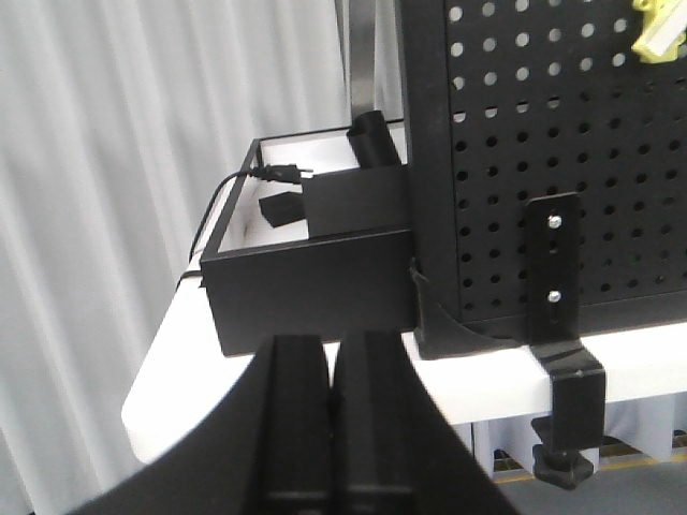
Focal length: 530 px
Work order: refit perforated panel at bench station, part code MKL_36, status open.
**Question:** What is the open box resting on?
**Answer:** It is resting on a white tabletop.

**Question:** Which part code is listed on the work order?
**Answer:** MKL_36

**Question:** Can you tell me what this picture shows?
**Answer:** A gripper's dark fingers reach toward a tabletop holding a black open box with dark items in it, beside an upright black perforated panel, with a pale curtain behind.

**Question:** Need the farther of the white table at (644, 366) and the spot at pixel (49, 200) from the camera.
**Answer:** The spot at pixel (49, 200)

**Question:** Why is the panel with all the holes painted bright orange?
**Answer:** The panel with the holes is actually black, not orange.

